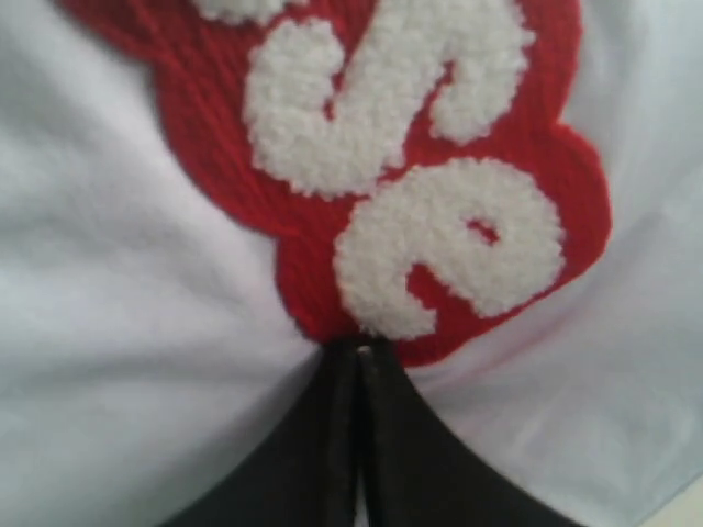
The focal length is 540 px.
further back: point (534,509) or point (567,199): point (567,199)
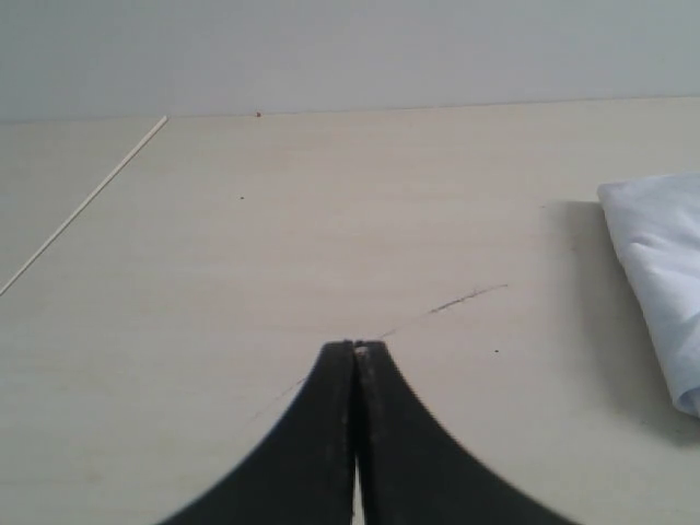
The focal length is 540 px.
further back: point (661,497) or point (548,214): point (548,214)
